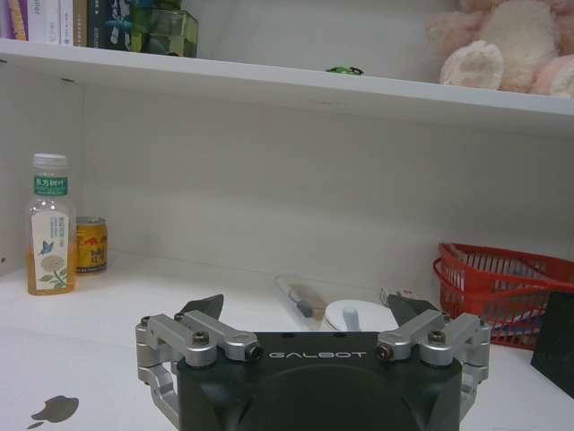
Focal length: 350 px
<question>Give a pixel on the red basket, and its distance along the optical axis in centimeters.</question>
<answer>(506, 287), 49.9 centimeters</answer>
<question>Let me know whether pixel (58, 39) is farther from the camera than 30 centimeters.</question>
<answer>yep</answer>
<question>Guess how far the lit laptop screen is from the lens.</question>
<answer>no lit laptop screen in this image</answer>
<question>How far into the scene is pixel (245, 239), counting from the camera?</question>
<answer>70.9 centimeters</answer>
